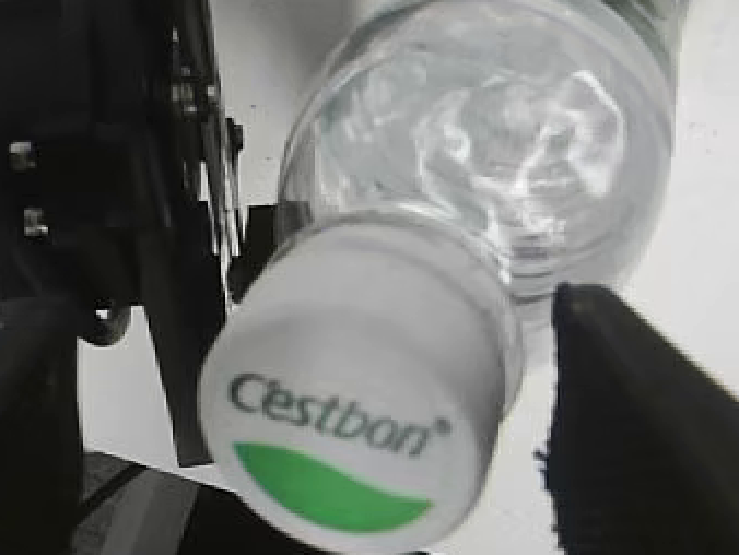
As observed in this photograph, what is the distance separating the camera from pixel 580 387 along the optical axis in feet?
0.354

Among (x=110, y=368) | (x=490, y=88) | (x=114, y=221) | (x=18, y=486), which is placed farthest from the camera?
(x=110, y=368)

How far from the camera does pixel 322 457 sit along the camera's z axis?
114 mm

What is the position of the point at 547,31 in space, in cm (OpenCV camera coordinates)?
(2.8, -3.9, 16.7)

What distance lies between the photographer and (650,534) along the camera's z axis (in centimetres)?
9.2

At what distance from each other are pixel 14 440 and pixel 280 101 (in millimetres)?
205

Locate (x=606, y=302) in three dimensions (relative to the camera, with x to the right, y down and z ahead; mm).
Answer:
(24, 2, 113)

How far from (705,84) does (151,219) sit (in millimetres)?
141

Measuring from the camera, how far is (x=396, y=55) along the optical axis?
166 millimetres

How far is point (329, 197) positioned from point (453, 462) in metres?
0.063

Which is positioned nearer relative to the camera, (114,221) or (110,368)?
(114,221)

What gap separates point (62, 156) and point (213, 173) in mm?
41

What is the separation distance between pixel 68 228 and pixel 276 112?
0.120 meters

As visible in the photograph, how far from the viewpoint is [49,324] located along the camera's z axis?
108 mm

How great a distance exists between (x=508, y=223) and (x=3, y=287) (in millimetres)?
90

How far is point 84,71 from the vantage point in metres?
0.181

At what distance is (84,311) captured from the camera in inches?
7.98

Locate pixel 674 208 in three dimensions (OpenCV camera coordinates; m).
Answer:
(0.076, -0.017, 0.272)

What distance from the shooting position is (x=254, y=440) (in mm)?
115

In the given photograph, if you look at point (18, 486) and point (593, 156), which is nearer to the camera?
point (18, 486)

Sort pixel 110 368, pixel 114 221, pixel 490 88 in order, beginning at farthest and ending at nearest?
pixel 110 368
pixel 114 221
pixel 490 88

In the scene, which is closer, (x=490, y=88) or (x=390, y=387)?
(x=390, y=387)

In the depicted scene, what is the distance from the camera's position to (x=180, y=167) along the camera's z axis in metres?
0.198
